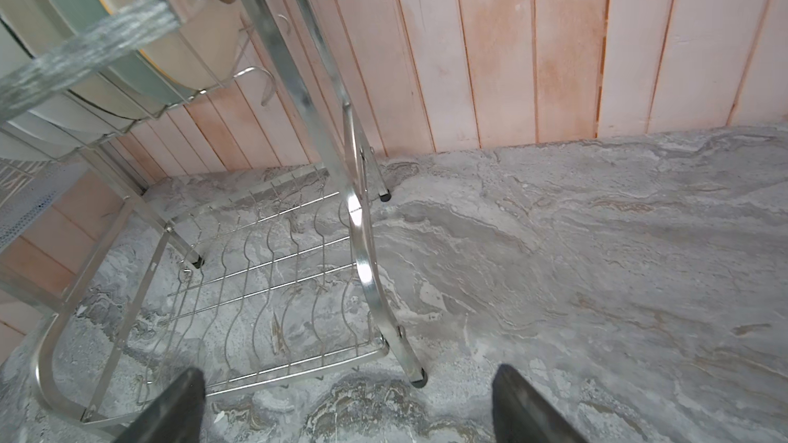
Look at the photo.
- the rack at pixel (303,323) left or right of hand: Left
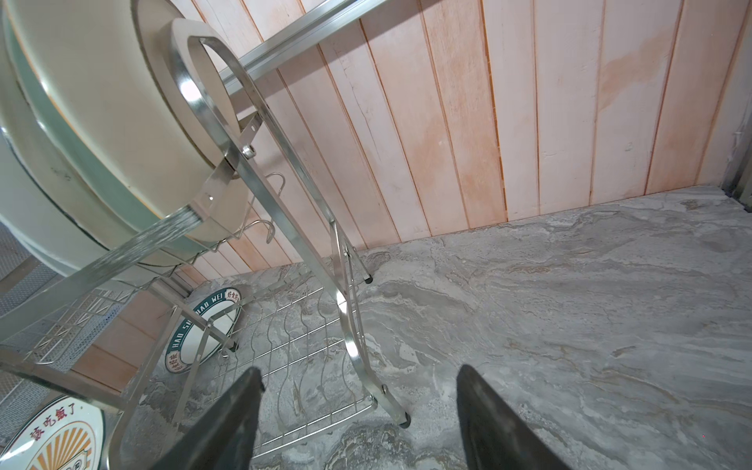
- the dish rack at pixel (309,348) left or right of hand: Left
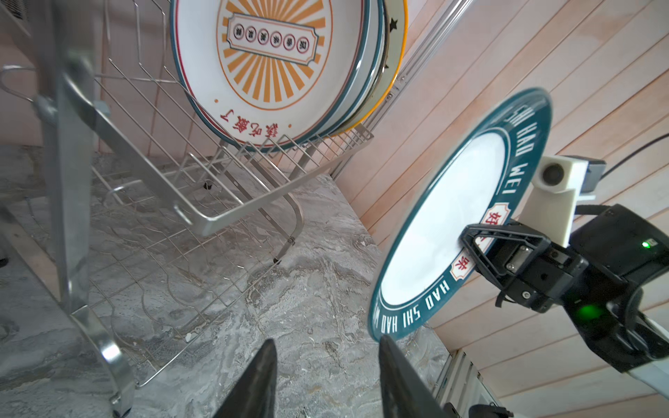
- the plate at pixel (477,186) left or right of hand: Right
